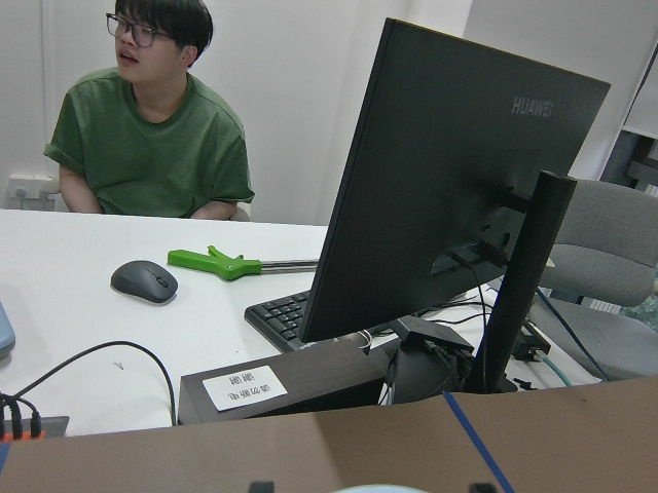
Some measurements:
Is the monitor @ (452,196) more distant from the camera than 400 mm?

yep

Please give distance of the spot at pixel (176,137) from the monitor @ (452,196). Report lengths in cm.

92 cm

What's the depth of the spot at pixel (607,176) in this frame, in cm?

214 cm

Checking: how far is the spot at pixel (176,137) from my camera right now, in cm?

124 cm

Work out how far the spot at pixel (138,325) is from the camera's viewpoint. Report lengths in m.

0.68 m

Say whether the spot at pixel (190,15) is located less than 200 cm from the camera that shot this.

yep

